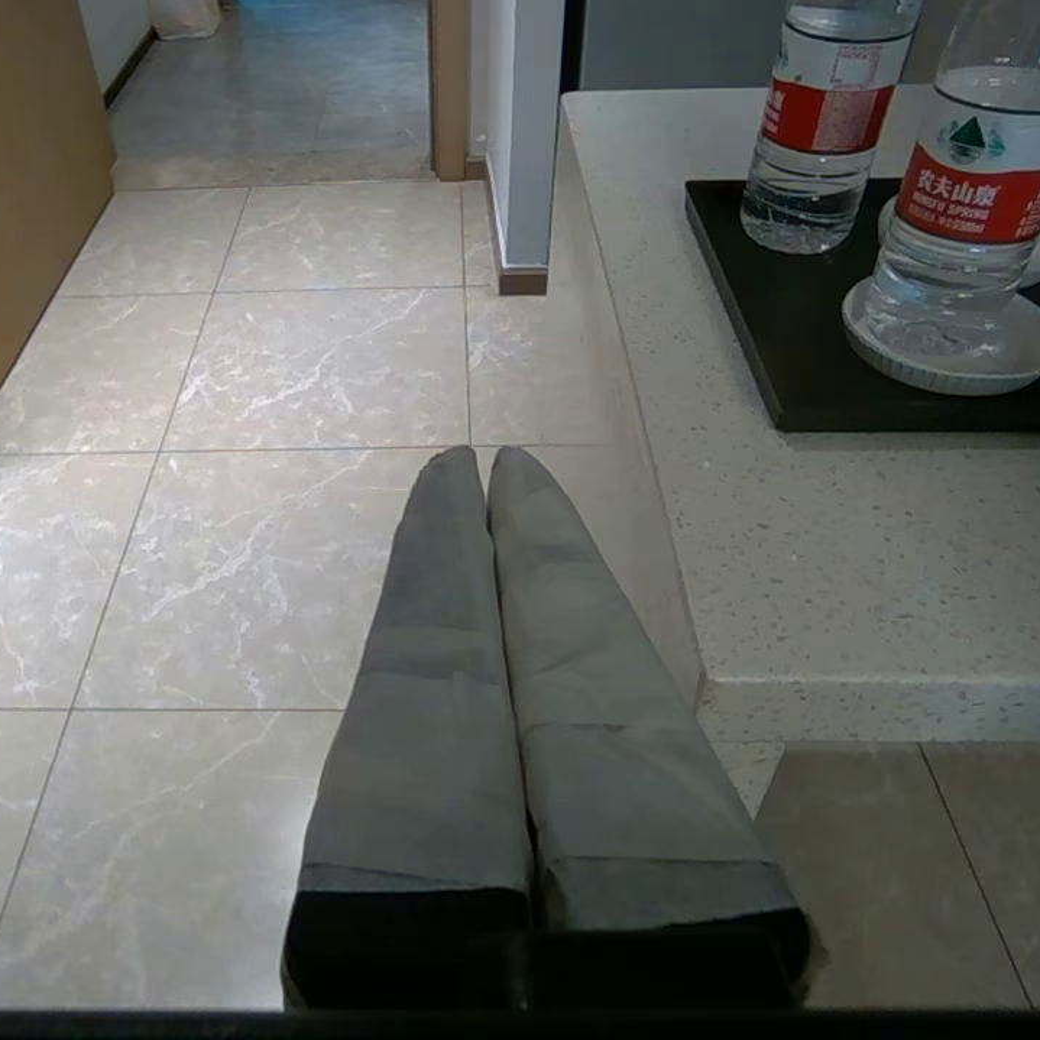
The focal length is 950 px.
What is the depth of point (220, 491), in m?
1.796
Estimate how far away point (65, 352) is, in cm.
219.9
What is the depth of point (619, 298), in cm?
54.7
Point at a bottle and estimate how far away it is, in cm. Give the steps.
Pixel: (835, 90)
Endpoints: (767, 99), (879, 134)
Size in pixels = sqrt((879 - 767)**2 + (134 - 99)**2) = 117 px
Physical size ~ 6.2 cm
Depth = focal length * physical size / size in pixels = 950 * 6.2 / 117 = 50.3 cm
